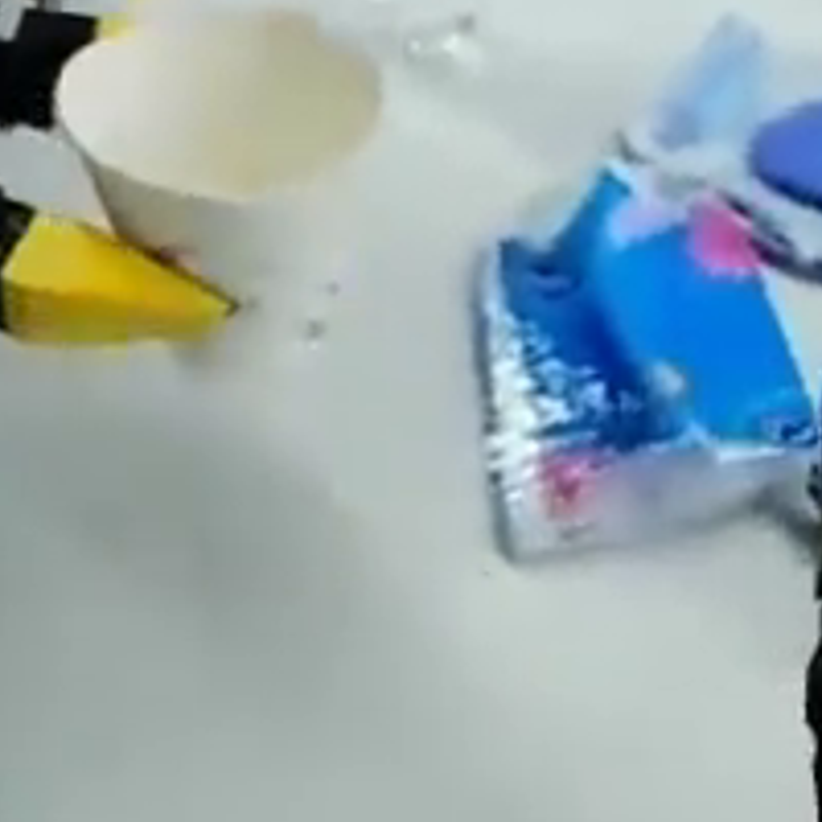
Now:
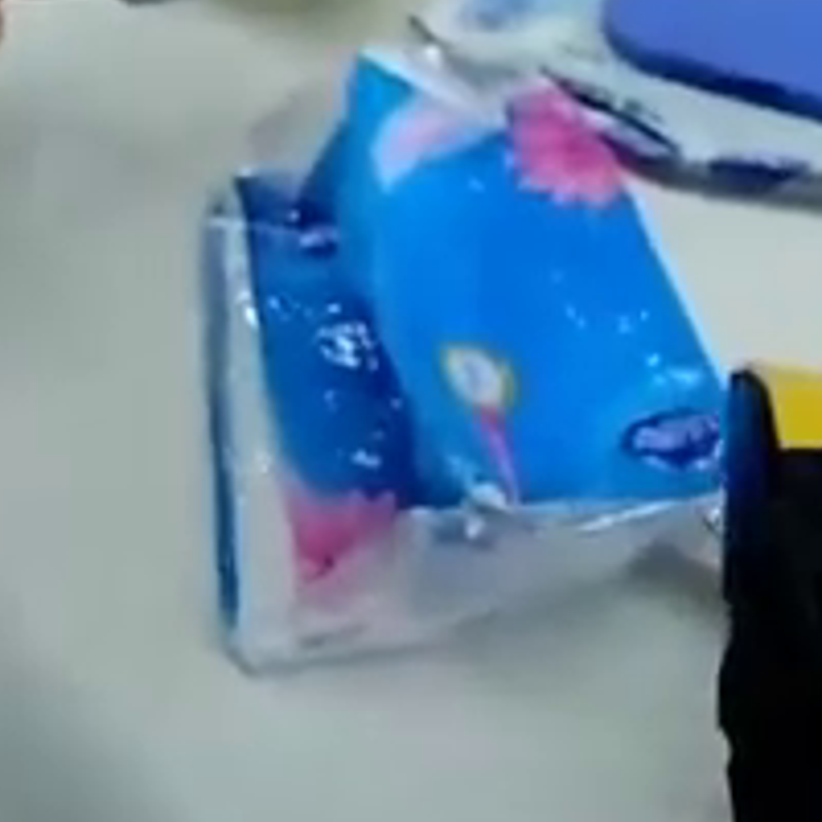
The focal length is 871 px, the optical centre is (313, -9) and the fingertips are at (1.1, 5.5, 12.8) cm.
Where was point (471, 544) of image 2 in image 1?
[681, 460]
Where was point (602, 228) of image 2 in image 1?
[743, 296]
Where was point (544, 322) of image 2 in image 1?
[709, 351]
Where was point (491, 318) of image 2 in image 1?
[677, 345]
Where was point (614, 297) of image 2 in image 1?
[751, 341]
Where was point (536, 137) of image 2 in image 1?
[706, 231]
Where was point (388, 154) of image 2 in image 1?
[612, 234]
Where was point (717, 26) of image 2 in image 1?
out of view
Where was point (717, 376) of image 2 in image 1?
[811, 394]
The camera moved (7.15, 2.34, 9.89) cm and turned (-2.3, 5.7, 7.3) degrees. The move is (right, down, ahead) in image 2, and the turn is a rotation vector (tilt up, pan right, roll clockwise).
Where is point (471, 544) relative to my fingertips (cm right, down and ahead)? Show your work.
Same point in image 1: (681, 460)
Lens distortion: too large to triangulate
Depth ≈ 11.2 cm
Right of the camera ≈ 2.4 cm
Down from the camera ≈ 8.4 cm
From the fingertips = (right, down, depth) - fingertips = (2.4, 8.4, 11.2) - (1.1, 5.5, 12.8) = (1.3, 2.9, -1.6) cm
Would the fingertips close on that exact spot? no
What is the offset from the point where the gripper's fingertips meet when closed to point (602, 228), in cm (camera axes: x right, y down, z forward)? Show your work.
Same point in image 1: (743, 296)
Lens distortion: too large to triangulate
Depth ≈ 19.4 cm
Right of the camera ≈ 6.9 cm
Down from the camera ≈ 5.6 cm
From the fingertips = (right, down, depth) - fingertips = (6.9, 5.6, 19.4) - (1.1, 5.5, 12.8) = (5.8, 0.1, 6.6) cm
Would the fingertips close on that exact spot? no
